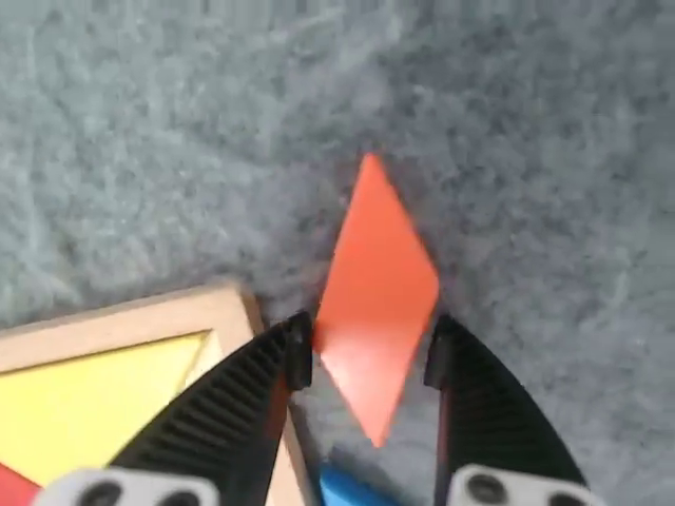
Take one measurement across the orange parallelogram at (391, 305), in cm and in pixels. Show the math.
Real size ≈ 2.5 cm
Edges: (325, 285), (429, 317)
Apparent size = sqrt((429 - 325)^2 + (317 - 285)^2) = 109 px
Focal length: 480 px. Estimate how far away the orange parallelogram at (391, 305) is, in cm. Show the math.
Distance from the camera = focal length * real size / apparent size = 480 * 2.5 / 109 = 11.0 cm
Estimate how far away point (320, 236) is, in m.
0.12
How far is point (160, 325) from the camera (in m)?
0.12
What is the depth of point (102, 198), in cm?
12.2
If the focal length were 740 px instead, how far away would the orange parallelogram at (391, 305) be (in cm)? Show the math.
Distance from the camera = focal length * real size / apparent size = 740 * 2.5 / 109 = 17.0 cm
